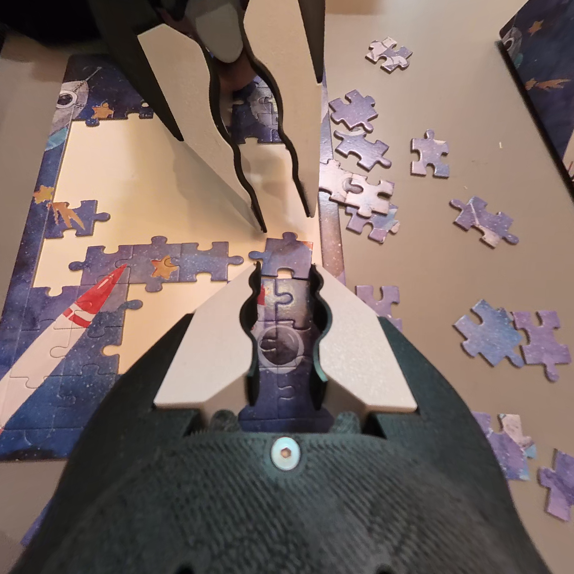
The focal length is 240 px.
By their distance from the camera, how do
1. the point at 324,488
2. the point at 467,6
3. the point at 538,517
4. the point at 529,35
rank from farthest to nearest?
the point at 467,6 → the point at 529,35 → the point at 538,517 → the point at 324,488

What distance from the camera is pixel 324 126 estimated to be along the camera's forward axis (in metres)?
0.189

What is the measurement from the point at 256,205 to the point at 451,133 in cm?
16.8

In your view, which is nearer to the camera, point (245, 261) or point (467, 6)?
point (245, 261)

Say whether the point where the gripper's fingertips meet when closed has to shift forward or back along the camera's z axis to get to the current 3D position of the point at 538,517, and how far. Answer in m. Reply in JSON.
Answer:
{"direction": "back", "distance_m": 0.028}

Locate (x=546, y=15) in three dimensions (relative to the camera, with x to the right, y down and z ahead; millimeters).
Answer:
(195, -204, 181)

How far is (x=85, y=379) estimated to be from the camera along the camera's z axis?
5.55 inches

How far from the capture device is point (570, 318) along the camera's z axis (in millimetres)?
151

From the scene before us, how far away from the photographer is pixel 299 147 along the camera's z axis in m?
0.126

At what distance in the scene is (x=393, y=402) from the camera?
0.064 metres

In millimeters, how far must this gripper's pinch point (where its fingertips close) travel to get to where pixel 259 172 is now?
77

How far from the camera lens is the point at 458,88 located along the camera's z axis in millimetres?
199

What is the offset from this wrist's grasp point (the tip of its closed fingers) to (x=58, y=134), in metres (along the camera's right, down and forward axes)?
(-0.177, -0.103, 0.033)

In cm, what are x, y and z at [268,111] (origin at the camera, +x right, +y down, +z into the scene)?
(-1.4, -13.9, 19.2)

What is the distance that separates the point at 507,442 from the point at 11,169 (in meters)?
0.372

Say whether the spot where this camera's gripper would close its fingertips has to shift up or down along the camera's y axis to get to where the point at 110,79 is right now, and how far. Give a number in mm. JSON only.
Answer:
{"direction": "up", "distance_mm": 158}

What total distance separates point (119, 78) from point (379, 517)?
12.14 inches

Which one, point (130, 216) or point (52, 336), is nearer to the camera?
point (52, 336)

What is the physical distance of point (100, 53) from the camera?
0.208m

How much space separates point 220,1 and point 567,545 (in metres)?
0.322

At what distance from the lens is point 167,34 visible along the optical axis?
10.3cm

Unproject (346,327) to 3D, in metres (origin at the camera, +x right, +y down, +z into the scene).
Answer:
(0.022, 0.015, 0.087)

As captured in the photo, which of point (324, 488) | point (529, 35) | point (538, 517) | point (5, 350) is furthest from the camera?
point (529, 35)

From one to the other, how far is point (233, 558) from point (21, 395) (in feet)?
0.583

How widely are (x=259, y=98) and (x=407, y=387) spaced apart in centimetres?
22.9

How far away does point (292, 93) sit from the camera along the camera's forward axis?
0.377ft

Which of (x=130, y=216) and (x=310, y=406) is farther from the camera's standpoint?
(x=130, y=216)
